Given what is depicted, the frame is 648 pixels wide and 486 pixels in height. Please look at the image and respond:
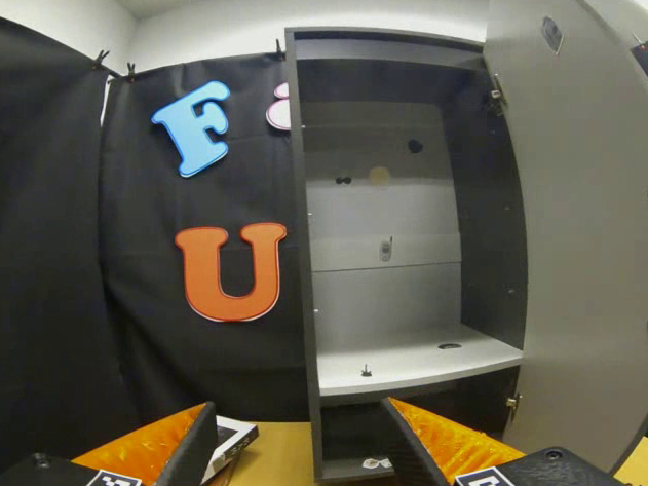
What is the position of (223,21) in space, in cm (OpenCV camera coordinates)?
(-35.0, -94.8, 91.4)

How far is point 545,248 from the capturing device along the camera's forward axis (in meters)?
0.375

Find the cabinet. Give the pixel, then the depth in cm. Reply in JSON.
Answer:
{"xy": [404, 249], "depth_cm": 62.8}

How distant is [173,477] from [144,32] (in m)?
1.494

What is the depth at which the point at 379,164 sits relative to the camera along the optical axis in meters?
0.641

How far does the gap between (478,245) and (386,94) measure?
0.375 meters

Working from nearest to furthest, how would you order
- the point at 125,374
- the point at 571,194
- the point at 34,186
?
the point at 571,194, the point at 34,186, the point at 125,374

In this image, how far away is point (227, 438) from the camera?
0.525m

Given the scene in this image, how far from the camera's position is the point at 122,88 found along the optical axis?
0.838 m

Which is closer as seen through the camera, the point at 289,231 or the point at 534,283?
the point at 534,283

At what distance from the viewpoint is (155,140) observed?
833mm

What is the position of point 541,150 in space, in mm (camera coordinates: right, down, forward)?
(296, -146, 358)

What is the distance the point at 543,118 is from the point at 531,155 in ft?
0.220

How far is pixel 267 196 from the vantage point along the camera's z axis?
827 mm

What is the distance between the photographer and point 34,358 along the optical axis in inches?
18.98

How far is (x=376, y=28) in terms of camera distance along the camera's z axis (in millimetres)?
406

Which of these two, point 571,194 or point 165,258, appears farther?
point 165,258

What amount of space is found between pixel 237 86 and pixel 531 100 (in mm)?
802
